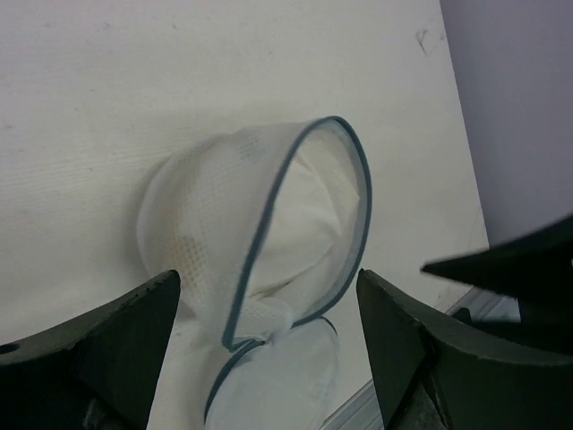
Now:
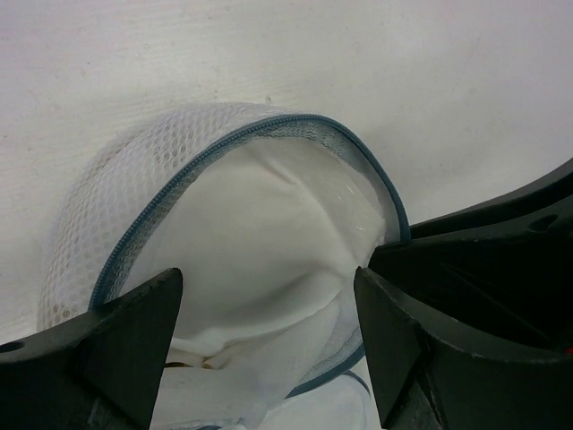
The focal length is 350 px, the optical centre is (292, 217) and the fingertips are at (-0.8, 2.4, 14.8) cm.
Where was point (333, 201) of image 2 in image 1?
[332, 183]
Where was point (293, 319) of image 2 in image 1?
[304, 267]
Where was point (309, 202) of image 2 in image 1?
[319, 183]
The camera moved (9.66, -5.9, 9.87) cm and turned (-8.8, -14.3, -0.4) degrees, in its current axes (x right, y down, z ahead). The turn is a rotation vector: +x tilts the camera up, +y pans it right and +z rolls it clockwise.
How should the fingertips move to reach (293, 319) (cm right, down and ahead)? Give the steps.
In image 1: (304, 267)
Lens distortion: small
Corrected for the turn = (304, 267) rotated by (8.8, 14.3, 0.4) degrees = (394, 214)
Parallax in y = 214 - 319 = -105 px
Pixels from centre = 214 - 217 = -3 px
Depth = (focal length * move down - pixels from centre * move ahead) / parallax = (350 * (-5.9) - (-3) * 9.87) / (-105) = (-2065 - (-29.61)) / (-105) = -2035.39 / (-105) = 19.4 cm
Right of the camera = (x - centre x) * depth / focal length = (293 - 292) * 19.4 / 350 = 0.1 cm
Down from the camera = (y - centre y) * depth / focal length = (319 - 217) * 19.4 / 350 = 5.7 cm
From the fingertips = (right, down, depth) - fingertips = (0.1, 5.7, 19.4) - (-0.8, 2.4, 14.8) = (0.9, 3.3, 4.6) cm
If I closed now, would that point be between the fingertips? no
